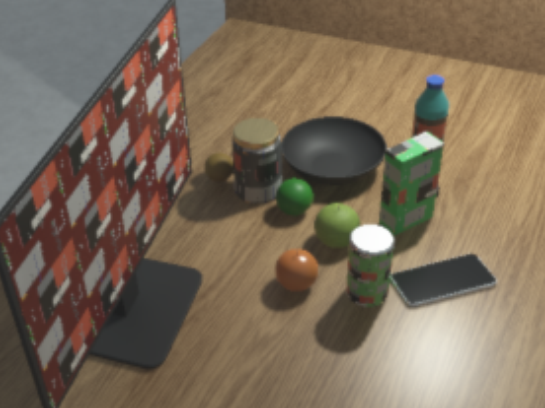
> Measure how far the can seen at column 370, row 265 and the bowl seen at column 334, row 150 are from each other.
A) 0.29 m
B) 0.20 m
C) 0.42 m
C
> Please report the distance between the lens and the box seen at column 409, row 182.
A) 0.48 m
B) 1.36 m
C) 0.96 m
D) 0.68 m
B
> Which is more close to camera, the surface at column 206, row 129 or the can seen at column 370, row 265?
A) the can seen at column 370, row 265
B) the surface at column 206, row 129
A
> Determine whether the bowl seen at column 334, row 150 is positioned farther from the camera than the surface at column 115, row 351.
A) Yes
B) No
A
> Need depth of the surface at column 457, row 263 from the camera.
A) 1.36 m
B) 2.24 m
A
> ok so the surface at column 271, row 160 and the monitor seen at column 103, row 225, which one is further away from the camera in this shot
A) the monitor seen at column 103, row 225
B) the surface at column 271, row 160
B
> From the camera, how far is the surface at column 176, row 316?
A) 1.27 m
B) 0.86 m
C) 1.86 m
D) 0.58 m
A
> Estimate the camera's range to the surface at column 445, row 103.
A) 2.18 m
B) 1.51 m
B
